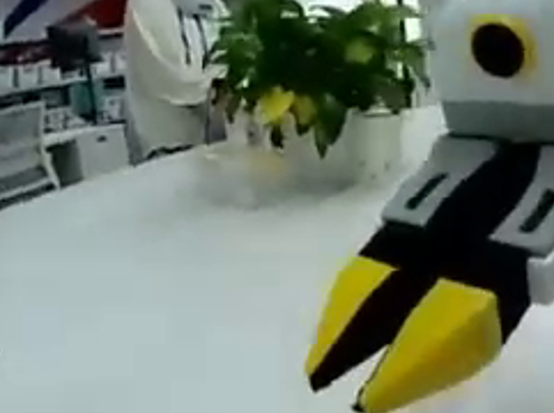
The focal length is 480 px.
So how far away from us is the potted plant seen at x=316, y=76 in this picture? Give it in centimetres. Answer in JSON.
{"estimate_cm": 68.9}
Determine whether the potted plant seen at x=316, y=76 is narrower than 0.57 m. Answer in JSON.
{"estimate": true}
